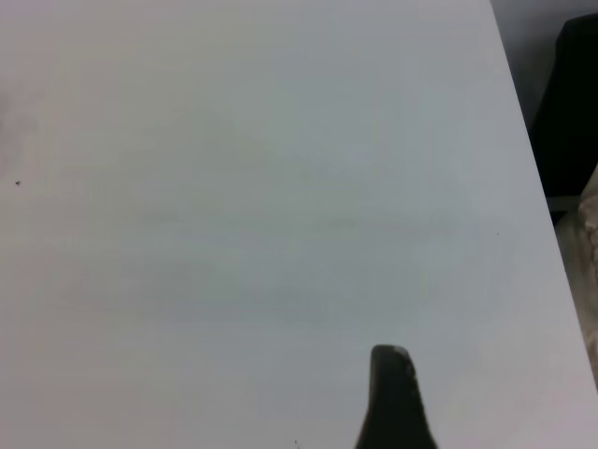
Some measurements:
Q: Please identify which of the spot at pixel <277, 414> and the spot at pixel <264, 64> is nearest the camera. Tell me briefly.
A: It looks like the spot at pixel <277, 414> is nearer.
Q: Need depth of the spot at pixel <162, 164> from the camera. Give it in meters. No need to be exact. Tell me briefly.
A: Its depth is about 0.56 meters.
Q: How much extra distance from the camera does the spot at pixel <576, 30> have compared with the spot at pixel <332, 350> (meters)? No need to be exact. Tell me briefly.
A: The spot at pixel <576, 30> is farther by 0.40 meters.
